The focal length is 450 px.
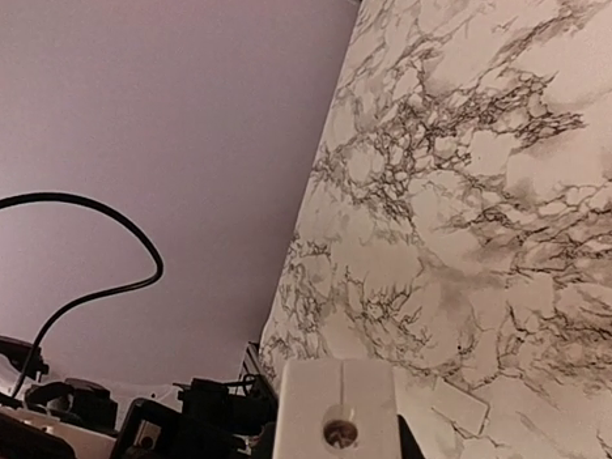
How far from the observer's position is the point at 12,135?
2.220ft

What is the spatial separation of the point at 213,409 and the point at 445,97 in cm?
50.3

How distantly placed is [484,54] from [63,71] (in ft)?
2.261

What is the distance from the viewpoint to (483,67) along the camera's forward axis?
378mm

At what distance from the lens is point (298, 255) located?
72.0 centimetres

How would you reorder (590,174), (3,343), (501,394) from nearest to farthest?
1. (590,174)
2. (501,394)
3. (3,343)

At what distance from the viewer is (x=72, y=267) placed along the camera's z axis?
0.732 metres

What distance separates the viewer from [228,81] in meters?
0.780

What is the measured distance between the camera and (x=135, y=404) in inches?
7.43

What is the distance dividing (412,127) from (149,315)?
571mm

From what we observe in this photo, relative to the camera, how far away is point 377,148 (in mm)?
548

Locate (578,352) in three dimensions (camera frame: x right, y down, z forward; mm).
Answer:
(157, 73, 222)

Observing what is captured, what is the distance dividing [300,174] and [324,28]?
0.967 ft

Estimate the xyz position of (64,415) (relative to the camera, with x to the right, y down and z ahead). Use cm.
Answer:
(-16.6, 12.9, 26.3)

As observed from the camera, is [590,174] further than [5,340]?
No

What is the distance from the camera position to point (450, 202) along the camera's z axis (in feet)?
1.252

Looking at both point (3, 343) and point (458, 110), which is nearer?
point (458, 110)

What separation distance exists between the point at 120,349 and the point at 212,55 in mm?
564

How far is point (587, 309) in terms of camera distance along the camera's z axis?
225mm

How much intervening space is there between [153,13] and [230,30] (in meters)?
0.149

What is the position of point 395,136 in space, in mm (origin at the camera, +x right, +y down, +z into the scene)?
(105, -108, 512)

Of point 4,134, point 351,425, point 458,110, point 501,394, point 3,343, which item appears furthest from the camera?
point 4,134
